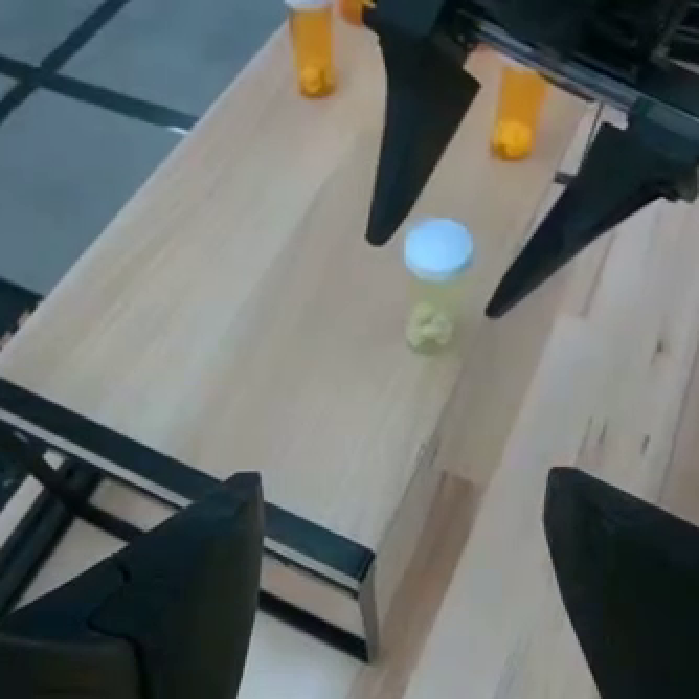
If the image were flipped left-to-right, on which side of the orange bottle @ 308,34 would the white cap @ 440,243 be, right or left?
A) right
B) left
B
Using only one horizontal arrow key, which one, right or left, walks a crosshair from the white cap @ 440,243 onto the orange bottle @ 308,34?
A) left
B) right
A
